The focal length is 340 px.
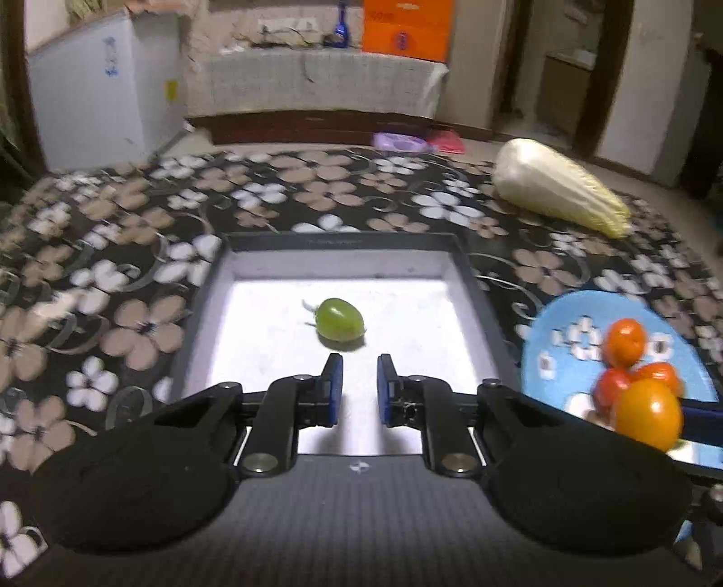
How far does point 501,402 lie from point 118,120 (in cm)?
189.5

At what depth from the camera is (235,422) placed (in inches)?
3.28

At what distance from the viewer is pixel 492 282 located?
0.279 meters

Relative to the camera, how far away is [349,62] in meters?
1.346

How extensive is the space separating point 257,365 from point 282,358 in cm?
1.7

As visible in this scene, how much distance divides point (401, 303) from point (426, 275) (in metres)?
0.035

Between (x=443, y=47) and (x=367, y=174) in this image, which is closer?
(x=367, y=174)

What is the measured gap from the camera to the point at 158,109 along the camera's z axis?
55.58 inches

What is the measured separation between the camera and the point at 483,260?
0.303 m

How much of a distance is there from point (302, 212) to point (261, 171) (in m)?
0.117

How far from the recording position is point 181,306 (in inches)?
9.18

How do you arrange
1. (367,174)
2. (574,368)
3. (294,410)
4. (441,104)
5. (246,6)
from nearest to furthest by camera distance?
(294,410) < (574,368) < (367,174) < (246,6) < (441,104)

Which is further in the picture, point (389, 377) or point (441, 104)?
point (441, 104)

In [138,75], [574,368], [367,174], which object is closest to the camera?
[574,368]

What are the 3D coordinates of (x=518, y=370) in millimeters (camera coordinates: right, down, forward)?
(112, 61, 216)

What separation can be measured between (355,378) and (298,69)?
161.5 cm

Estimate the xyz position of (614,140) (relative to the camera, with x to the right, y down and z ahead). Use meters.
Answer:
(2.040, -1.153, 1.954)

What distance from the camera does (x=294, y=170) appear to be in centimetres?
41.0

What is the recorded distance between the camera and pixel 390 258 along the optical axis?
25.5 centimetres

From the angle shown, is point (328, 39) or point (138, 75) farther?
point (328, 39)

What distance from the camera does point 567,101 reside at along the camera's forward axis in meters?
2.313

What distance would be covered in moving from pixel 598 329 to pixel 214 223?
0.369m

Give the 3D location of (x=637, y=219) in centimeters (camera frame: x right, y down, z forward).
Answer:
(48.4, -11.2, 43.5)
